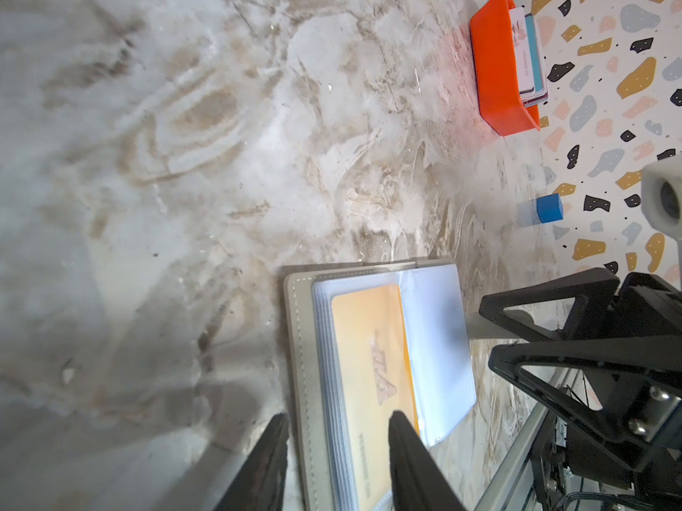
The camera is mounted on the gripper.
**Question:** Range to the point at (593,223) (inches)?
**Answer:** 23.2 in

**Question:** What's the depth to the point at (388,78) (inches)?
**Answer:** 8.0 in

**Question:** Distance of the point at (250,241) from the lens (inches)?
**Answer:** 4.4 in

